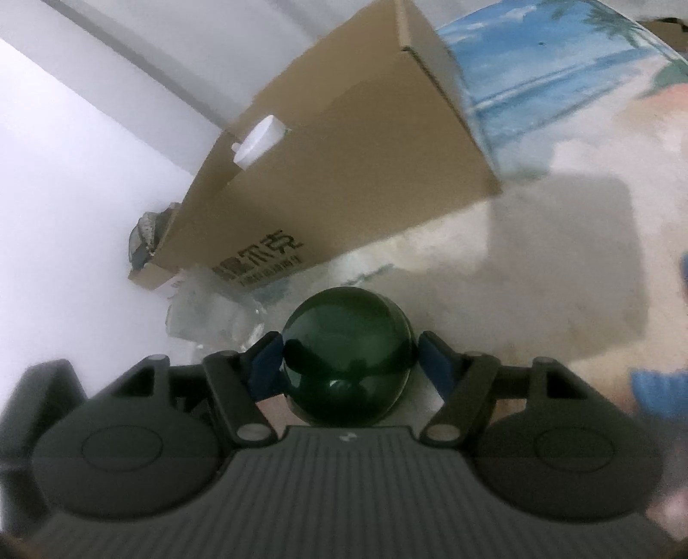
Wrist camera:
Quick one: how much further out is the spot at pixel (495, 63) than the spot at pixel (520, 353)?
0.125 m
Between the spot at pixel (368, 162) and the spot at pixel (270, 125), how much farther out is the latter?
0.064 m
Estimate the camera's range to the jar at pixel (348, 370).
0.117 m
Not the pixel distance, the real one: how far is the beach-print cloth at pixel (538, 86) from the jar at pixel (348, 370)?
0.272 m
Let me know how far beyond the spot at pixel (180, 378) the beach-print cloth at pixel (538, 86) sits along the viewing direction.
0.128 m
Which one's nearer, the spot at pixel (114, 366) or the spot at pixel (400, 289)?
the spot at pixel (400, 289)
